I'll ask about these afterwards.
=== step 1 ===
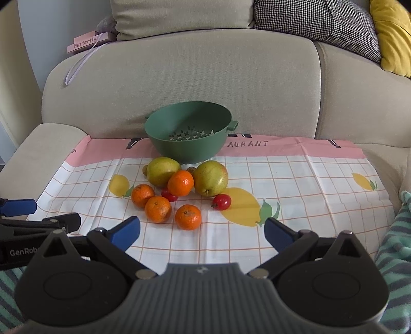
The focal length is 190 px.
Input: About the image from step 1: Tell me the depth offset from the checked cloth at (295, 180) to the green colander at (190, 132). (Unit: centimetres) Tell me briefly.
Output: It's 14.6 cm farther away.
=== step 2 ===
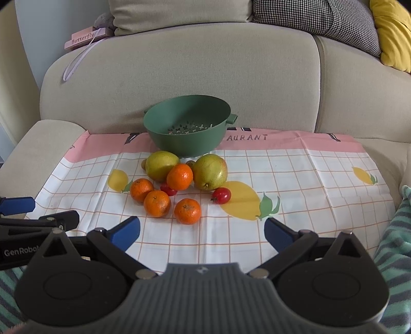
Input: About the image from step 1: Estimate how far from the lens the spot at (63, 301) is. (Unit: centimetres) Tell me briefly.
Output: Somewhere near 3.5 cm.
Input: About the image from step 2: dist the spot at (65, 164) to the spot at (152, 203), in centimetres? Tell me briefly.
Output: I'd say 34.9 cm.
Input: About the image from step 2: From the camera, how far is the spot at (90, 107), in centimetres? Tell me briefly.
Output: It's 50.3 cm away.
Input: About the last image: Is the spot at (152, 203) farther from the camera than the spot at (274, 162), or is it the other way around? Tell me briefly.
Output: Probably the spot at (274, 162).
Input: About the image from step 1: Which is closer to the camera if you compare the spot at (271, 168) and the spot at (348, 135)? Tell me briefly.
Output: Pretty sure it's the spot at (271, 168).
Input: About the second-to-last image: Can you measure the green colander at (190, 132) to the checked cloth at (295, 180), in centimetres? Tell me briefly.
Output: Close to 29.5 cm.
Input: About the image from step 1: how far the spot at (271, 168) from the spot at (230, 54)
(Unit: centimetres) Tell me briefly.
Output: Roughly 30.7 cm in a straight line.
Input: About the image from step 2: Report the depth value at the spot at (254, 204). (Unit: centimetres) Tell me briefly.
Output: Depth: 32.5 cm.
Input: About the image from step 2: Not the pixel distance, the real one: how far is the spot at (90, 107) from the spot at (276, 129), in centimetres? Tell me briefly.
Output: Approximately 56.8 cm.
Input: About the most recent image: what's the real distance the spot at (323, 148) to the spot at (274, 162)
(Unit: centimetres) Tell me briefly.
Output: roughly 15.6 cm
